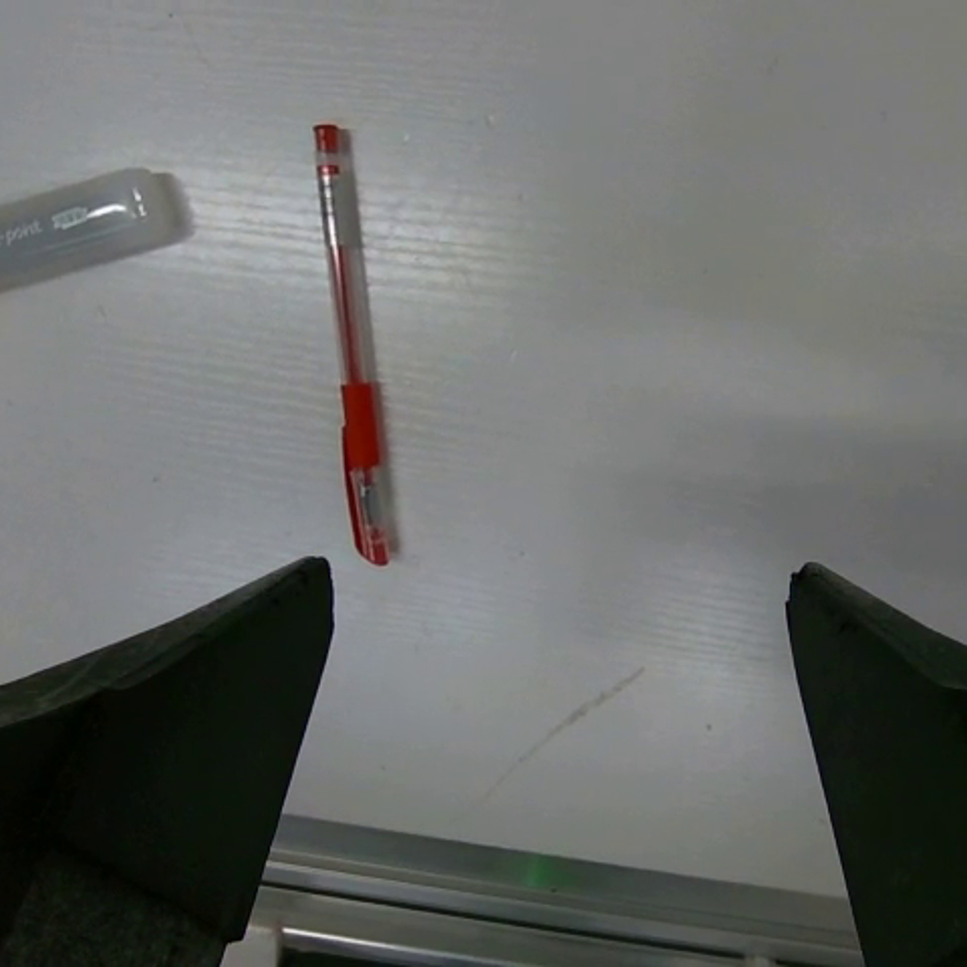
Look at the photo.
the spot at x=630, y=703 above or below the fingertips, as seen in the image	Below.
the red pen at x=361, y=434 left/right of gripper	Left.
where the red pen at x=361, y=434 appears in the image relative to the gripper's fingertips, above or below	Above.
